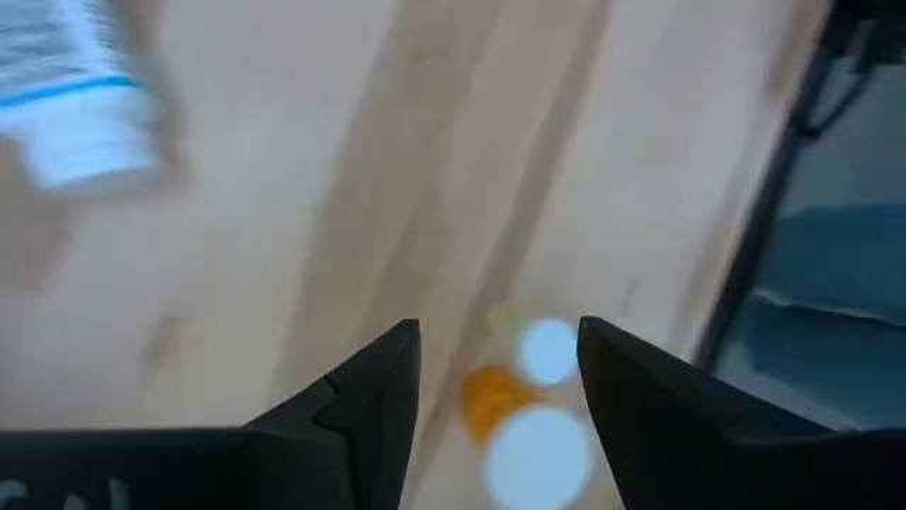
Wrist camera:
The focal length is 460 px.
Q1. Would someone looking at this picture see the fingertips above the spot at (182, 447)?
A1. yes

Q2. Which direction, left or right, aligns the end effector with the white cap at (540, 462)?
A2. right

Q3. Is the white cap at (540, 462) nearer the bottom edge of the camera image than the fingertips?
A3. yes

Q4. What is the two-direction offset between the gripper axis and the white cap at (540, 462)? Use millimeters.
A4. 22 millimeters right and 80 millimeters down

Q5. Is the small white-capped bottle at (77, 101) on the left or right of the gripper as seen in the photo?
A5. left

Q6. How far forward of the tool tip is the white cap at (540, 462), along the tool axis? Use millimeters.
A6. 44 millimeters

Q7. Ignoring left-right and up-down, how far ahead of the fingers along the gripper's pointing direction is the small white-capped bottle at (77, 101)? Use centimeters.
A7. 6.9 centimeters

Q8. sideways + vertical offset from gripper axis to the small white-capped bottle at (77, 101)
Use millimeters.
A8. 142 millimeters left and 53 millimeters up

